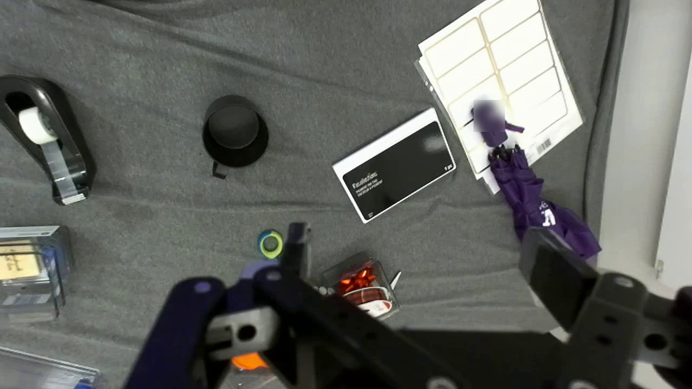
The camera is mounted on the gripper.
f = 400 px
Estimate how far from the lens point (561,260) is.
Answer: 13.3 centimeters
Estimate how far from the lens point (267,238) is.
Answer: 66.1 centimeters
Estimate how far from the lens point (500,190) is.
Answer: 76.3 centimeters
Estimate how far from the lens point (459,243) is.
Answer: 78.5 centimeters
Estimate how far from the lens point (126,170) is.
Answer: 56.4 centimeters
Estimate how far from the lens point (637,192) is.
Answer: 77.3 centimeters
